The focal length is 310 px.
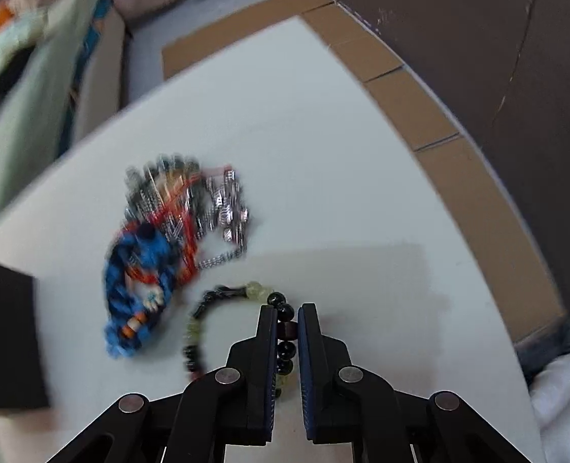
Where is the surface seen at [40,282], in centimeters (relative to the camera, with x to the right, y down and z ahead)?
(-21.2, 4.3, 20.9)

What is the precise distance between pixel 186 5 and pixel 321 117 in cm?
156.9

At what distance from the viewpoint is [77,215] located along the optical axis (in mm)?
218

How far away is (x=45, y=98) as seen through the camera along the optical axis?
48.2cm

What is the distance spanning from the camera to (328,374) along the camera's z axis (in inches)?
3.23

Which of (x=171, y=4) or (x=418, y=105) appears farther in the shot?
(x=171, y=4)

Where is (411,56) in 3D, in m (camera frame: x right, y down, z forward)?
(0.328, -0.456, 0.676)

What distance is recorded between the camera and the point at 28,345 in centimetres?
17.2

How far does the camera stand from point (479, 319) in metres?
0.12

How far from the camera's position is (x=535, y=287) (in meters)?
0.47

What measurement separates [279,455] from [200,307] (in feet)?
0.28

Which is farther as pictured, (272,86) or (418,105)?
(418,105)

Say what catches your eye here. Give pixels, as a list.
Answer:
- box (0, 343)

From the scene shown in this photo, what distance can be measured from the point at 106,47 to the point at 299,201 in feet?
3.85

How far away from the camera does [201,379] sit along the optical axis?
0.251 ft

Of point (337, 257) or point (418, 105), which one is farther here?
point (418, 105)

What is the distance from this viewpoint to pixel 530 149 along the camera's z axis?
16.30 inches

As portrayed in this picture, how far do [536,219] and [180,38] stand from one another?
1360 millimetres
